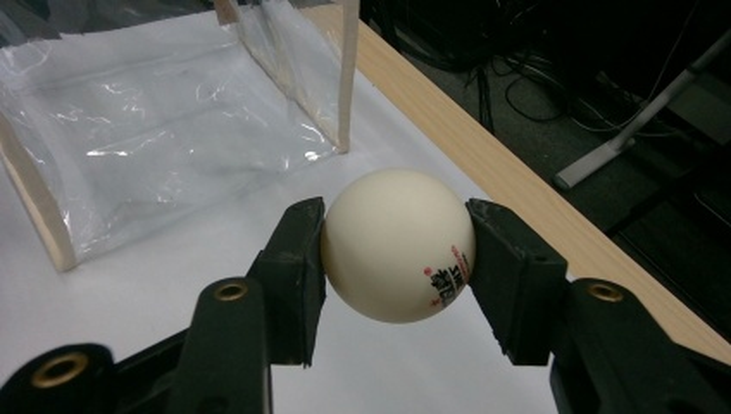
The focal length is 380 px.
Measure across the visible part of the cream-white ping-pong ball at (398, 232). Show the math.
Physical size ≈ 3.5 cm
Opposite edges: (398, 169), (398, 321)
Size in the image = 321 − 169 = 152 px
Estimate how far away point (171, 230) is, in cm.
28.8
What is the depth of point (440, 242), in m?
0.080
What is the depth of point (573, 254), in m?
0.366
